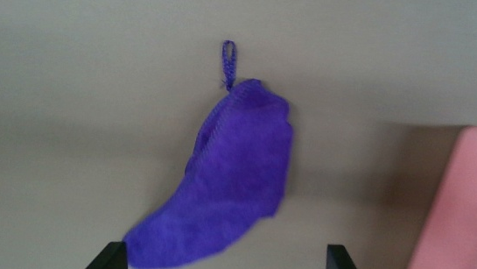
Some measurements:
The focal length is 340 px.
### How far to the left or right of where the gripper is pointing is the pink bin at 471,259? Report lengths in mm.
Right 198 mm

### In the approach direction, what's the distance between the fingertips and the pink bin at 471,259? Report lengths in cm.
11.3 cm

